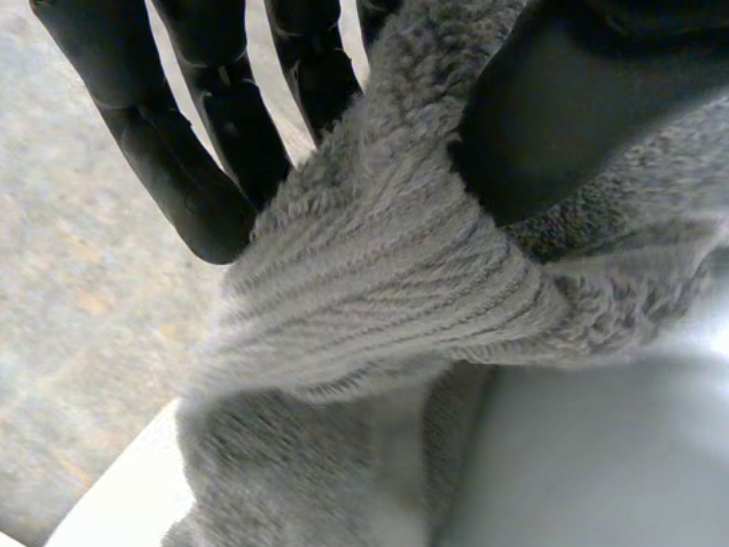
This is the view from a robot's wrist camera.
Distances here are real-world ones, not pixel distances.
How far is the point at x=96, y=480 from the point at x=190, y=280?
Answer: 26.3cm
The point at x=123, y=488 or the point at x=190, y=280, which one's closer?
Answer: The point at x=123, y=488
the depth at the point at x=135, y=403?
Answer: 63.7cm
